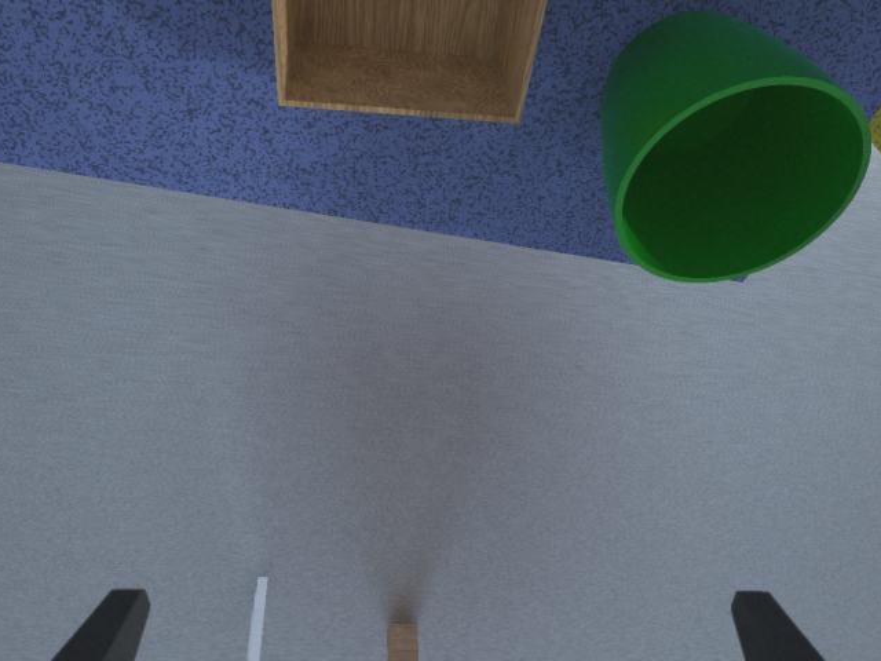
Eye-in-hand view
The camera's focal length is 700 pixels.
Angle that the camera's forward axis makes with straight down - 48 degrees
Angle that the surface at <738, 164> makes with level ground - 78 degrees
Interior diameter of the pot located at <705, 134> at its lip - 5.2 in
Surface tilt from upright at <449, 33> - 90 degrees
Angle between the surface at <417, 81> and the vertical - 0 degrees
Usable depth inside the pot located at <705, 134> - 4.4 in
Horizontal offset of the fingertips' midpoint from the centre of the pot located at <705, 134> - 8.5 in
